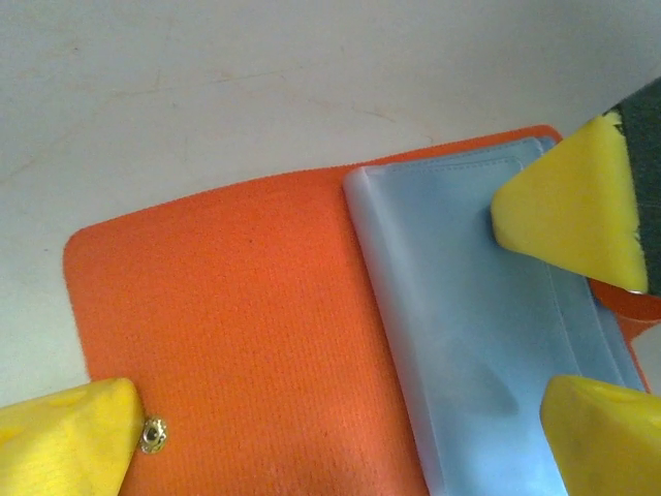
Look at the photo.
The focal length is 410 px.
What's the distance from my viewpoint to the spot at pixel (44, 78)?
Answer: around 4.0 in
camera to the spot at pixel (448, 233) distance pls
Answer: around 4.4 in
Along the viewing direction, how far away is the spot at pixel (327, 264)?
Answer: around 4.3 in
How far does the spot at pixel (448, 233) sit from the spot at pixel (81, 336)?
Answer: around 3.8 in
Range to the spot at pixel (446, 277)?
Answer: around 4.3 in
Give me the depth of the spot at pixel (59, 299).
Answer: around 3.8 in
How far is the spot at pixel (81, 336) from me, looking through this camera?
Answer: around 3.8 in
